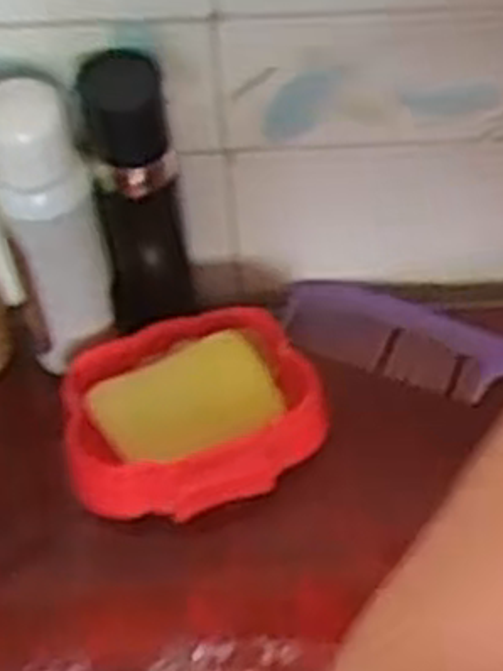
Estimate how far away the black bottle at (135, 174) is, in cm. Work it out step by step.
Opposite edges: (110, 47), (154, 322)
Actual size ≈ 12.7 cm
Size in the image = √((154 - 110)² + (322 - 47)²) = 278 px
Focal length ≈ 1240 px
Depth = focal length · actual size / size in the image = 1240 · 12.7 / 278 = 56.6 cm
